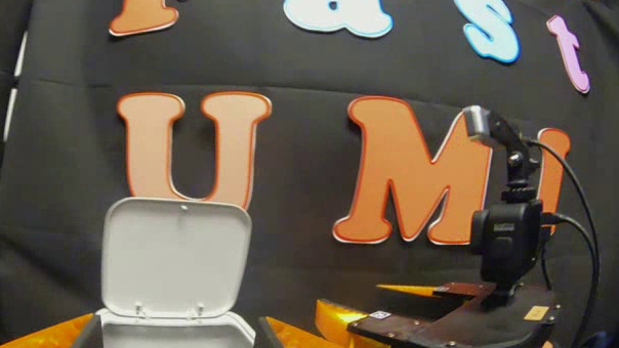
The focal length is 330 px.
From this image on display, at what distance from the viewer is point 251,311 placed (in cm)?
75.9

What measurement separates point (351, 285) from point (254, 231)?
0.947 ft

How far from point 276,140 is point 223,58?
0.257 meters

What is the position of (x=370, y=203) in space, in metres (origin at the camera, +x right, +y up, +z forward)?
(0.147, -0.075, 0.764)

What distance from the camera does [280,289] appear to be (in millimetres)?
764

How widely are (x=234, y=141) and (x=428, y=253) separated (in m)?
0.584

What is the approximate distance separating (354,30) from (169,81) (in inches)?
19.36

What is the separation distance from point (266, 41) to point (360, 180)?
0.429m

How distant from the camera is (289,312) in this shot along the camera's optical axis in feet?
2.514

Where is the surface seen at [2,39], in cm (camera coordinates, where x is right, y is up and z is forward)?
(-71.7, 40.3, 47.9)

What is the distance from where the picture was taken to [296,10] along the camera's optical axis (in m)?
0.751

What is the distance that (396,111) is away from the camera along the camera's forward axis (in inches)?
29.61

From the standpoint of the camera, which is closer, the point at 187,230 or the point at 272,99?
the point at 187,230

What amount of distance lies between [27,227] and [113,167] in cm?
29.3

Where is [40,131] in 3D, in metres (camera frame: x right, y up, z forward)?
(-0.643, 0.122, 0.594)

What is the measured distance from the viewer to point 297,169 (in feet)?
2.451

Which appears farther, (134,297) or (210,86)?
(210,86)

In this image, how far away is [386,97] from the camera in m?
0.750

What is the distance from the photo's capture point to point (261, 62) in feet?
2.407

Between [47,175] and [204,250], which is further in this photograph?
[47,175]

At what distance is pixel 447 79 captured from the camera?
2.569 feet
